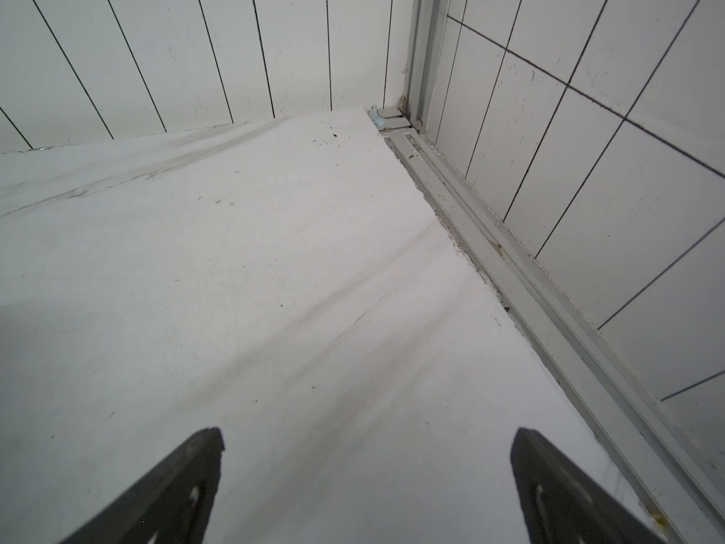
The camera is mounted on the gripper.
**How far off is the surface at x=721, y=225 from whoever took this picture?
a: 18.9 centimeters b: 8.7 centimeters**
a

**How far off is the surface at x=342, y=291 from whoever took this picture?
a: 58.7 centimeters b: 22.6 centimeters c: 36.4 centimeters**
b

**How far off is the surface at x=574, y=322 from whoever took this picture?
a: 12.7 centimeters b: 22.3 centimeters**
b

